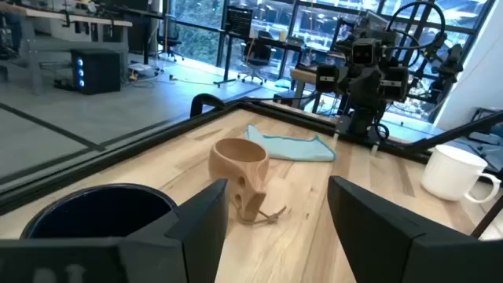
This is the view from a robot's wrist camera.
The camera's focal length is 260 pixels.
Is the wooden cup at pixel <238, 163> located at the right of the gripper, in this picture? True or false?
false
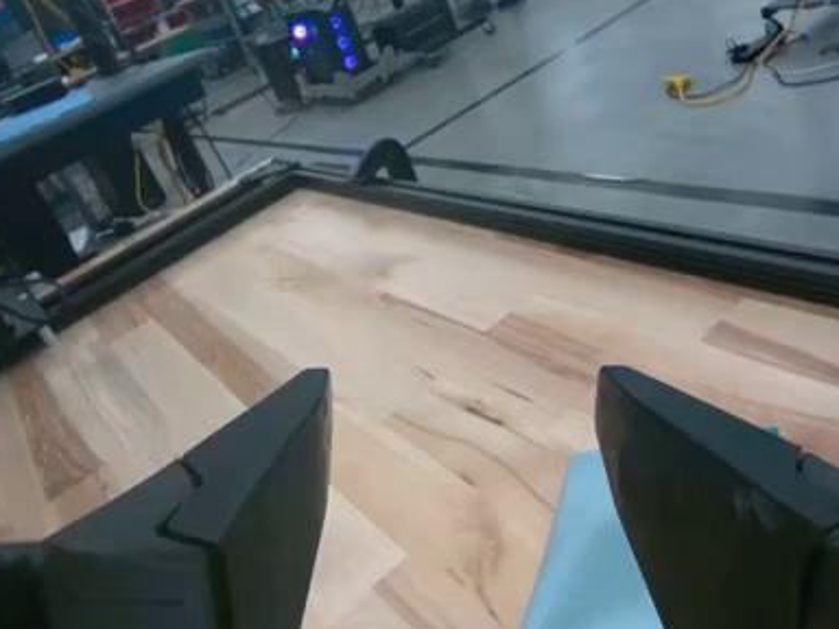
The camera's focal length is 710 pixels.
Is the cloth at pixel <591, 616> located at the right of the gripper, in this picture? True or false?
true
